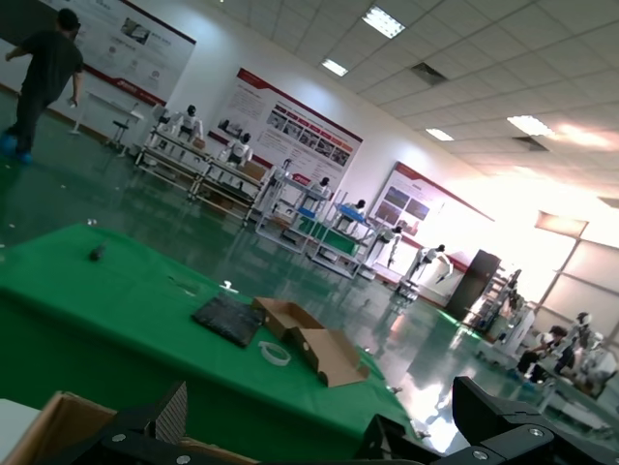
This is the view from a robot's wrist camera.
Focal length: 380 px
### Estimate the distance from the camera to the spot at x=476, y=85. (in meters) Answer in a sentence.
The camera is 5.30 m from the spot at x=476, y=85.

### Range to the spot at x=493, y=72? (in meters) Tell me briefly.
Estimated at 4.77 m.

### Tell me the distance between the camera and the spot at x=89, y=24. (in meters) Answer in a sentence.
I'd estimate 6.57 m.

